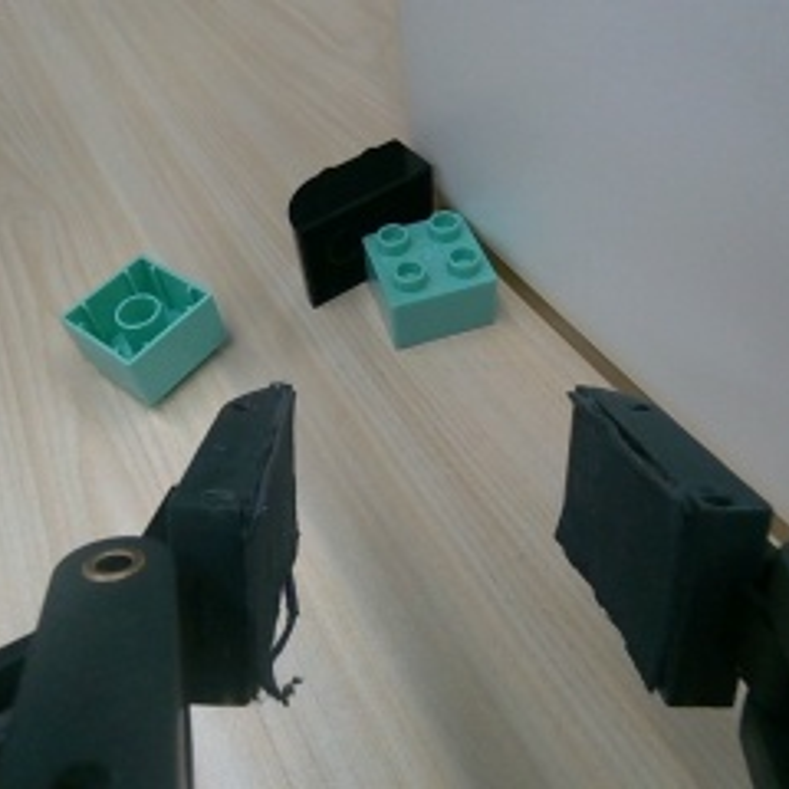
What width must the gripper clear to close on the teal brick at pixel (432, 274)?
3.2 cm
Give me the depth of the teal brick at pixel (432, 274).
[1] 88.3 cm
[2] 20.4 cm
[3] 42.4 cm
[2]
